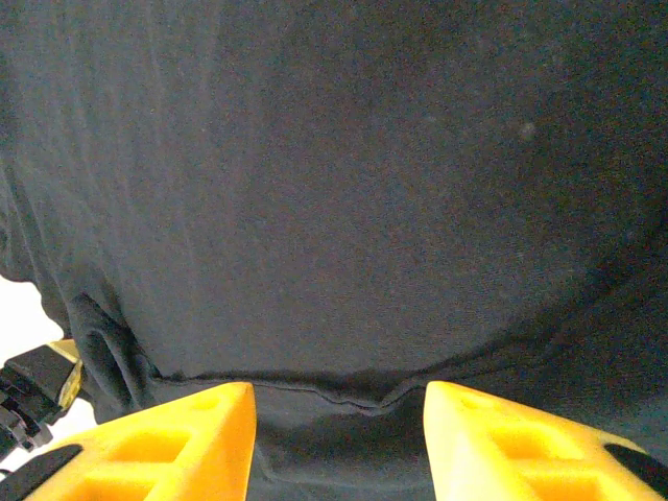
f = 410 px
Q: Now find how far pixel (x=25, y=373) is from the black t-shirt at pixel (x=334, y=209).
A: approx. 38.6 centimetres
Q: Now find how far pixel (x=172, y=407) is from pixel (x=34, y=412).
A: approx. 39.3 centimetres
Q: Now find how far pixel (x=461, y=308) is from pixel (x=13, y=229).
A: approx. 52.5 centimetres
